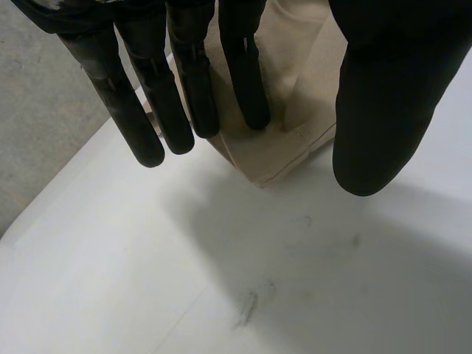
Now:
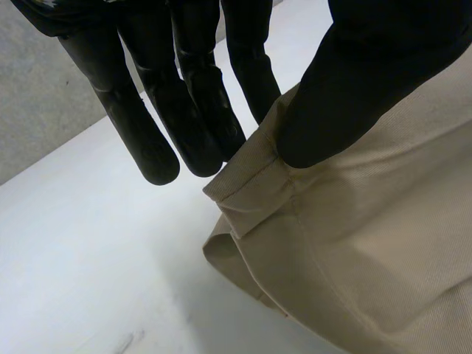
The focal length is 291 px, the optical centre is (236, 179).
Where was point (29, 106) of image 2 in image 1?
[48, 100]
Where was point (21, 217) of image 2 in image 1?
[62, 211]
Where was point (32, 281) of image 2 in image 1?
[86, 268]
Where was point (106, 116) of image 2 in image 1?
hidden
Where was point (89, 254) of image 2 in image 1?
[149, 216]
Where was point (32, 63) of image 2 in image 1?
[39, 50]
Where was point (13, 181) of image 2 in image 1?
[49, 186]
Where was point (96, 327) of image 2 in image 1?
[189, 298]
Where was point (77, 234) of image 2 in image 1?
[127, 202]
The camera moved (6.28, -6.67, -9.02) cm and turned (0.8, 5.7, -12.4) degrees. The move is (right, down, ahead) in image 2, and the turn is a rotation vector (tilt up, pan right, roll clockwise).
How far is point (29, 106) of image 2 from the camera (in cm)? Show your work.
Same point in image 1: (48, 100)
Lens distortion: small
With the camera's turn undone = (48, 100) rotated by (-0.8, -5.7, 12.4) degrees = (28, 55)
Shift in y = 55 - 106 = -51 px
Pixels from centre = 55 - 179 = -124 px
Depth = (focal length * move down - pixels from centre * move ahead) / shift = (291 * (-6.67) - (-124) * (-9.02)) / (-51) = (-1940.97 - 1118.48) / (-51) = -3059.45 / (-51) = 60.0 cm
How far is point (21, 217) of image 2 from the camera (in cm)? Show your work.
Same point in image 1: (62, 211)
Lens distortion: small
With the camera's turn undone = (62, 211) rotated by (-0.8, -5.7, 12.4) degrees = (17, 173)
Shift in y = 173 - 217 = -44 px
Pixels from centre = 173 - 179 = -6 px
Depth = (focal length * move down - pixels from centre * move ahead) / shift = (291 * (-6.67) - (-6) * (-9.02)) / (-44) = (-1940.97 - 54.12) / (-44) = -1995.09 / (-44) = 45.3 cm
